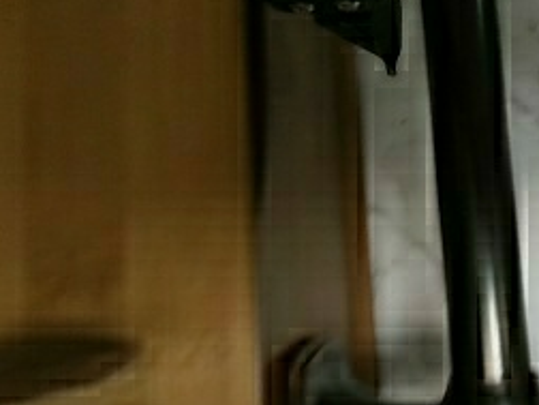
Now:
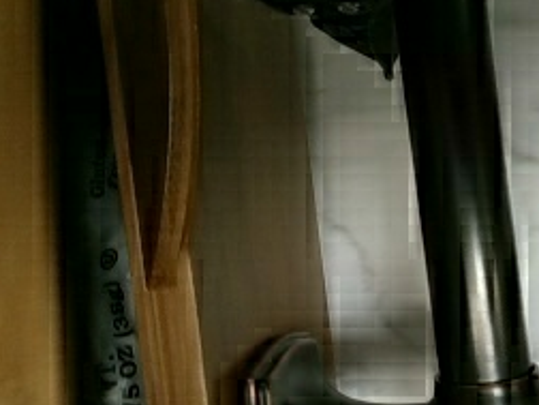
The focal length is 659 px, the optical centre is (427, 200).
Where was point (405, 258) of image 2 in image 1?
hidden
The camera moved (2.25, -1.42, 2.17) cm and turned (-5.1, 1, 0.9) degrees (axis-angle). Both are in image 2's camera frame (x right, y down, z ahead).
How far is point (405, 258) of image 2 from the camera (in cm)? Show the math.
In image 1: hidden, so can't triangulate
Depth by eye ≈ 22.9 cm
